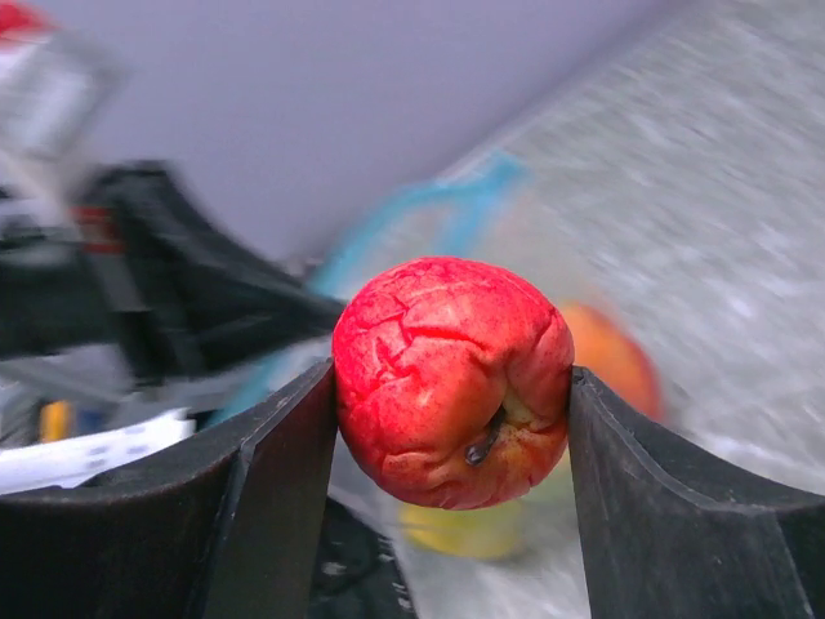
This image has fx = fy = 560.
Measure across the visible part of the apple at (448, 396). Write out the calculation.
True size ≈ 5.9 cm
Opposite edges: (439, 507), (461, 259)
Size in the image = sqrt((461 - 439)^2 + (507 - 259)^2) = 249 px
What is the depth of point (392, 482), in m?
0.126
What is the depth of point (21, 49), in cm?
19.5
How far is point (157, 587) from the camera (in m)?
0.063
